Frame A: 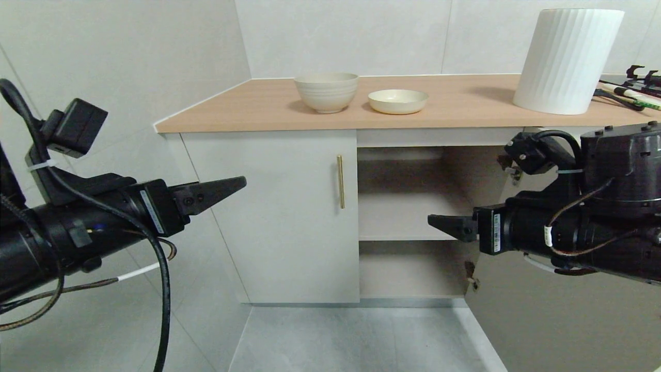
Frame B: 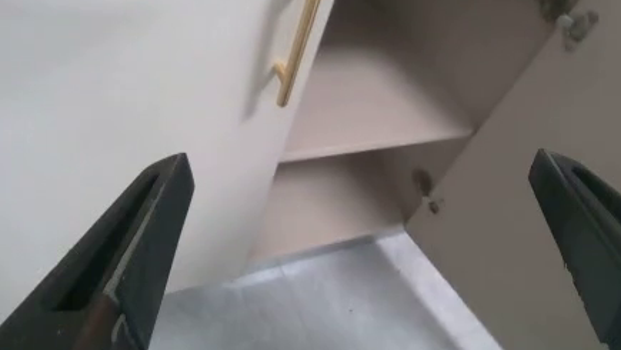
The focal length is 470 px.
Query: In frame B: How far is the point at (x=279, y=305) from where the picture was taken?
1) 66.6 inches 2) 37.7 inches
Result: 2
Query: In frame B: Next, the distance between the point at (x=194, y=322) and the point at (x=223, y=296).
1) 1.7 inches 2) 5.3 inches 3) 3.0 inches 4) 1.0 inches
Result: 3
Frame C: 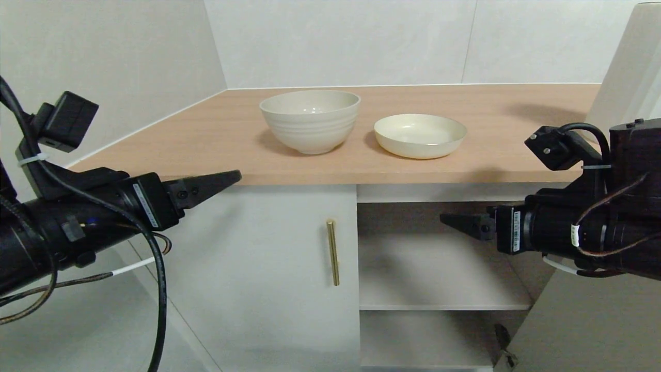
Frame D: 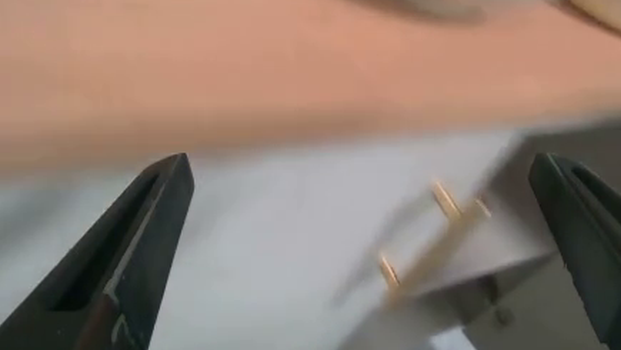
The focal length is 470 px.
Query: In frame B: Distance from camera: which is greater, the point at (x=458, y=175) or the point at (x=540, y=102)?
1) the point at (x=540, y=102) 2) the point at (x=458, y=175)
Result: 2
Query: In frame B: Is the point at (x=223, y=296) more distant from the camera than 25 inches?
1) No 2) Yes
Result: 2
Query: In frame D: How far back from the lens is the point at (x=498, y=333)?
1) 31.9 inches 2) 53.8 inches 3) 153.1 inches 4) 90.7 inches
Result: 1
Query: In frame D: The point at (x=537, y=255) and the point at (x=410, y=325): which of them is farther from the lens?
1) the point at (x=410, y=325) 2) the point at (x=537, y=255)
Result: 1
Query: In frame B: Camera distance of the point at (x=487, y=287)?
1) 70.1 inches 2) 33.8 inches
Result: 2
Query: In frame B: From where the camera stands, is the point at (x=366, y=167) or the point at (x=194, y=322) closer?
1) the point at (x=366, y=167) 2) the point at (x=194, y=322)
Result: 2
